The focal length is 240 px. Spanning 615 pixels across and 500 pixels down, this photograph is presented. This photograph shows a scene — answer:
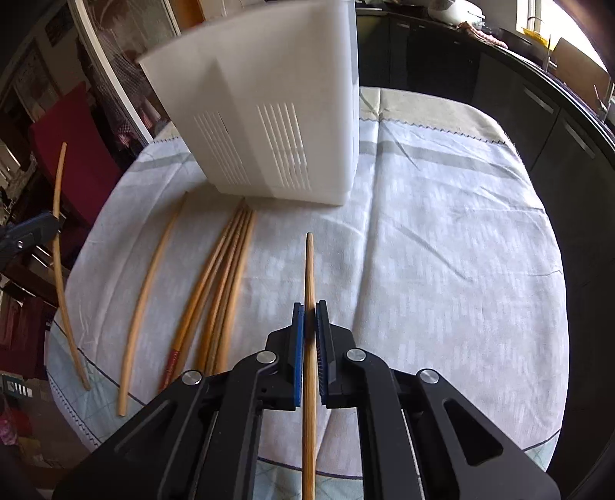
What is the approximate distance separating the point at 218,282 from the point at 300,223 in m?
0.080

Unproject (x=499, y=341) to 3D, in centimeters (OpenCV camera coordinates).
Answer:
(14.2, 6.4, 12.1)

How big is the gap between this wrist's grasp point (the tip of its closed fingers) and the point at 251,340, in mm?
51

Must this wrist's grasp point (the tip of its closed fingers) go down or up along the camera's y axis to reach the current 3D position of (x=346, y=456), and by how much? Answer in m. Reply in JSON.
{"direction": "down", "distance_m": 0.091}

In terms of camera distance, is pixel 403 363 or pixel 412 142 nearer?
pixel 403 363

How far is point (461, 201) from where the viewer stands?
180 millimetres

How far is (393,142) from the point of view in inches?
8.95

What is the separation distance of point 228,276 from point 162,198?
15.8cm

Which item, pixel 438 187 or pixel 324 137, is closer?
pixel 324 137

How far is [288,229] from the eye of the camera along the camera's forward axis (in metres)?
0.191

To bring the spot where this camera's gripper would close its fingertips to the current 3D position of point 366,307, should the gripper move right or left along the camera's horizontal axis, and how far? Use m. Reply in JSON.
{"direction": "right", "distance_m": 0.039}

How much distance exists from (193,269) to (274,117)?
0.455 ft

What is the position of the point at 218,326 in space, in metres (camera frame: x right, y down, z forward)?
(-0.063, 0.052, 0.158)

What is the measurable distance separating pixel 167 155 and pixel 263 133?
25.0cm

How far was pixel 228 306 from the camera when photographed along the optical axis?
0.164 metres

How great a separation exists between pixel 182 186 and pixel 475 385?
34.1 cm

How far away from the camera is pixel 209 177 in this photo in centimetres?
20.2

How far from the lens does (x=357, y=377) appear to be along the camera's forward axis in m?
0.070

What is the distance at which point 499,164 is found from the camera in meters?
0.195

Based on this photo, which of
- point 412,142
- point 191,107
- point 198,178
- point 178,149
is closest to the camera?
point 191,107

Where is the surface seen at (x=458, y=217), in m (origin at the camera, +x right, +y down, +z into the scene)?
(0.132, -0.032, 0.173)

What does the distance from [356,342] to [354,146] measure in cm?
13.6

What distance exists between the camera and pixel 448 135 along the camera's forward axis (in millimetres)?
227

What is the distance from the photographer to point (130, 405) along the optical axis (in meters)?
0.134

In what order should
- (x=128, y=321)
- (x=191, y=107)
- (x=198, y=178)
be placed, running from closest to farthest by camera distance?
(x=191, y=107) → (x=128, y=321) → (x=198, y=178)

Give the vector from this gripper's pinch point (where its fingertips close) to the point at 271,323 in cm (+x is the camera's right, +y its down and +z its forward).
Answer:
(-2.5, 1.1, 2.8)

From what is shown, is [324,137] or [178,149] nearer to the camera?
[324,137]
